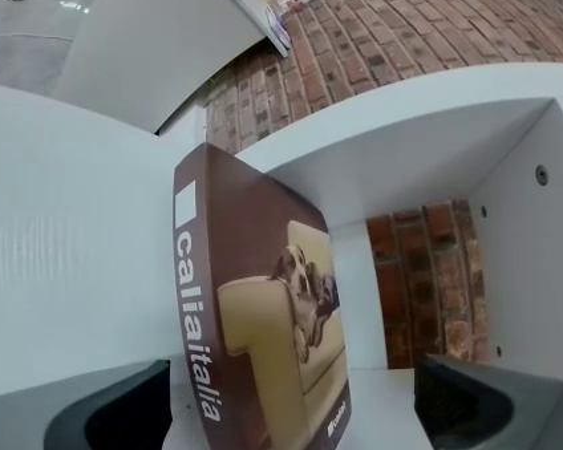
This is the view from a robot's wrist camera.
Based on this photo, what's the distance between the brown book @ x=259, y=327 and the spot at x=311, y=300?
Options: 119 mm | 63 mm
63 mm
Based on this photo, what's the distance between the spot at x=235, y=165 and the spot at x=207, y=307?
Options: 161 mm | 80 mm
80 mm
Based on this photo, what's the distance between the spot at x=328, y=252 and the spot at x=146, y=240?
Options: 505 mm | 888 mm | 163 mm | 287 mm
163 mm
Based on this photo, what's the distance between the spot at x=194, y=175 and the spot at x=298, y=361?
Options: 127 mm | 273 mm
127 mm
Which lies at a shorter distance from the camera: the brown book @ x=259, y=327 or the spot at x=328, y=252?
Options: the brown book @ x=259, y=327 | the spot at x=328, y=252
the brown book @ x=259, y=327
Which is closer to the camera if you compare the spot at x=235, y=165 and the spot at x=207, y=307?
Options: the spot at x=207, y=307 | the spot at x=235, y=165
the spot at x=207, y=307
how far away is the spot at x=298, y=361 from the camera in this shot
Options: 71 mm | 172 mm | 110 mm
110 mm
